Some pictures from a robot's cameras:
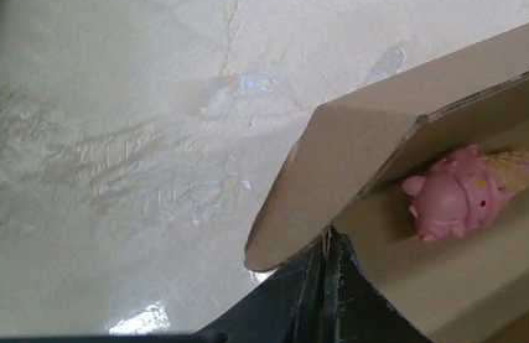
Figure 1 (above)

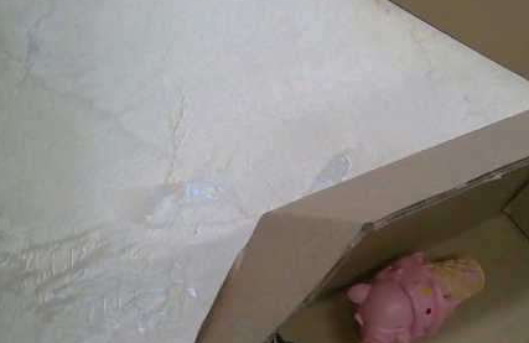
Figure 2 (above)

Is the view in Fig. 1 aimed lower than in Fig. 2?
yes
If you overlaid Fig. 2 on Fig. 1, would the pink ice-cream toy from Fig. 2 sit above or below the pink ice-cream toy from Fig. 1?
below
